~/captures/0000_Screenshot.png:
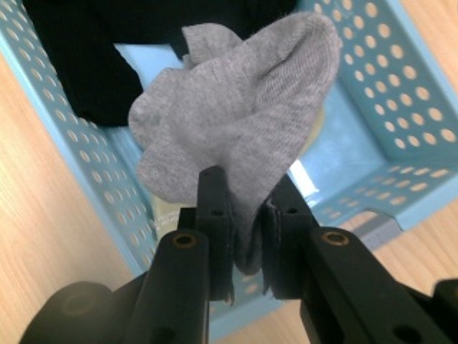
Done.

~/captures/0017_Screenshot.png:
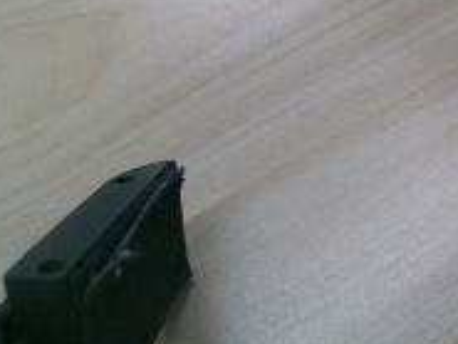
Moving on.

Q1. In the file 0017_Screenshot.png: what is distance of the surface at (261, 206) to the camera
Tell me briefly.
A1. Roughly 0.137 m from the viewpoint.

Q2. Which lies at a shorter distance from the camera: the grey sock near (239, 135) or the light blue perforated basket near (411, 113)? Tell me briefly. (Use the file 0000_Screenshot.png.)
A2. The grey sock, it seems.

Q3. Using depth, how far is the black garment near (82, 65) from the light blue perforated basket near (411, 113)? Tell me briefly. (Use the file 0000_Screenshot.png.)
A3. 0.237 m

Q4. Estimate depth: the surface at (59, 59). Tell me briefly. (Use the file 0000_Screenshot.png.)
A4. The camera is 0.221 m from the surface at (59, 59).

